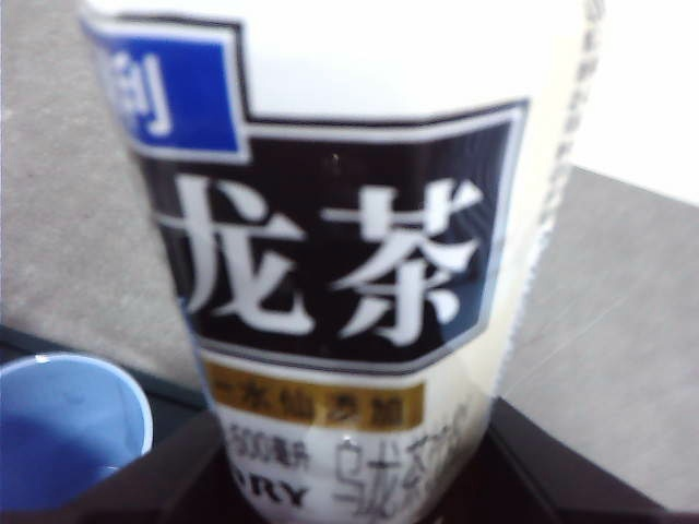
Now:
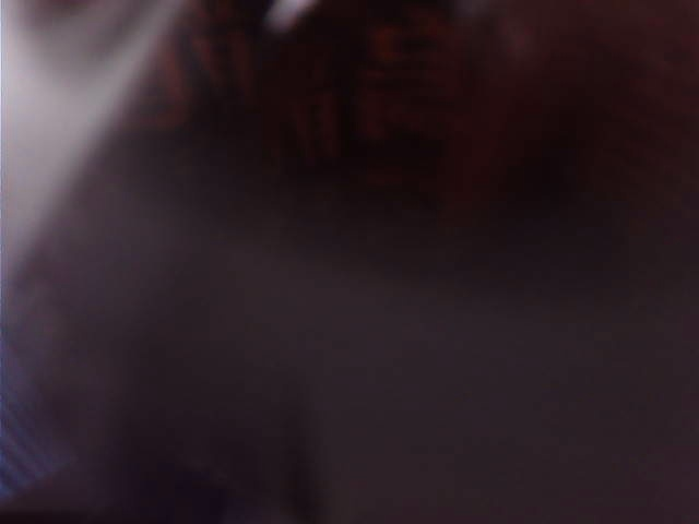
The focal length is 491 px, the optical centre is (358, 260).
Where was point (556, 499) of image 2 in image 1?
on the gripper
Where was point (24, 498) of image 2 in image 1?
on the gripper
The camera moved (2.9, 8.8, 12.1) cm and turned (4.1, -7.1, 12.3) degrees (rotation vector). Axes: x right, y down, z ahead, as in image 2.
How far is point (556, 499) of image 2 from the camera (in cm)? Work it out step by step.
Same point in image 1: it moves with the camera, so can't triangulate
Depth by eye: about 6.9 cm
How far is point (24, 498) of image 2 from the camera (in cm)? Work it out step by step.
Same point in image 1: it moves with the camera, so can't triangulate
Depth by eye: about 6.7 cm
